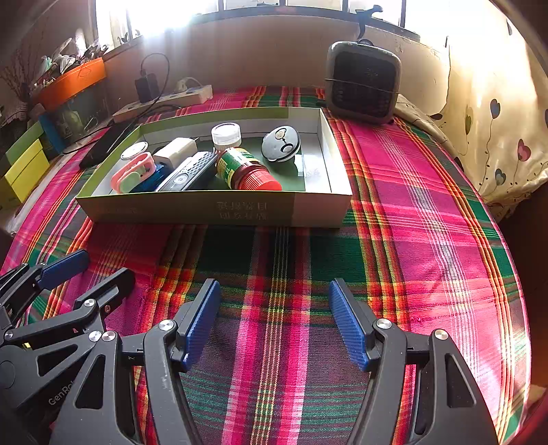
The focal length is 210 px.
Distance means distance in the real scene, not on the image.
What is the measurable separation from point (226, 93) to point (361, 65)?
0.295m

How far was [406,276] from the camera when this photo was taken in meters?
0.125

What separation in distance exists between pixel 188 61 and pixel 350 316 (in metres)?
0.585

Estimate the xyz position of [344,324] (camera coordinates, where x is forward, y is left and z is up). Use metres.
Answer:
(0.088, -0.033, -0.044)

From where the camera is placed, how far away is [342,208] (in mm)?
135

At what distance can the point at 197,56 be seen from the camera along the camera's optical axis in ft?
1.169

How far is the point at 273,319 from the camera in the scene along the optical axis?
0.371 ft

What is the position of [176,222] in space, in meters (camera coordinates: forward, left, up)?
(0.155, 0.076, 0.006)

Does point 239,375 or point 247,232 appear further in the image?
point 247,232

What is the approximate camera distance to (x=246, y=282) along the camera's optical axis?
0.128m

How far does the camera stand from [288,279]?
0.128m

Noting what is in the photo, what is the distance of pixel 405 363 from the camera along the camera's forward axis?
4.9 centimetres

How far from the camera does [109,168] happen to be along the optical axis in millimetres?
180

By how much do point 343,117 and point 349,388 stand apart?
0.349 metres

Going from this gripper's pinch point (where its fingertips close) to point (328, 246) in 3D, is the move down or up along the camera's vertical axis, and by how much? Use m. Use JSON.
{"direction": "up", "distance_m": 0.025}

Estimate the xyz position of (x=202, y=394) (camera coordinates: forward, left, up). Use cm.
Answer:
(8.4, 3.8, -9.0)

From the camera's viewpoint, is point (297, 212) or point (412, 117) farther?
point (412, 117)

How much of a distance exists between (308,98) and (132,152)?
1.103 feet

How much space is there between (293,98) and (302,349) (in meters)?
0.409

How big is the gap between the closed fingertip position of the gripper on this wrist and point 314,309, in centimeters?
2.9

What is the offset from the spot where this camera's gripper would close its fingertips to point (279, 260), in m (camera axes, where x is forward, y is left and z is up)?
(0.008, -0.003, 0.016)

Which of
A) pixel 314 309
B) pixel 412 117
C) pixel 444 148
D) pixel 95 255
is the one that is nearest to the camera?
pixel 314 309

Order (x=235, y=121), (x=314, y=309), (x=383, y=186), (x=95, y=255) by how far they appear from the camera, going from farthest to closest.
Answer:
1. (x=235, y=121)
2. (x=383, y=186)
3. (x=95, y=255)
4. (x=314, y=309)

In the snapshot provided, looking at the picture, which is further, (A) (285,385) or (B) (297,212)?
(B) (297,212)

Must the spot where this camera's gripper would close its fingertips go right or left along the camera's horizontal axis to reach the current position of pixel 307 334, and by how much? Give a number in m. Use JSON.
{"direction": "right", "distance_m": 0.018}

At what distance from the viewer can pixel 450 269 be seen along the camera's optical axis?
0.408ft

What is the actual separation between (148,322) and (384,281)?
0.514 ft
